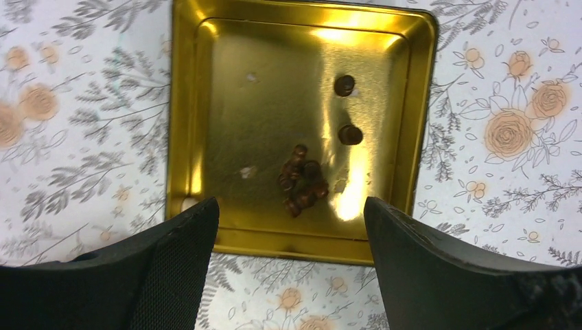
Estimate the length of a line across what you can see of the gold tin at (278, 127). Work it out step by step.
True size ≈ 17.1 cm
Opposite edges: (170, 119), (421, 139)
Size in pixels = √((421 − 170)² + (139 − 119)²) = 252 px
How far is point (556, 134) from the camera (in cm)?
24.3
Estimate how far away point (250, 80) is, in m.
0.237
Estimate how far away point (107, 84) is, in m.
0.242
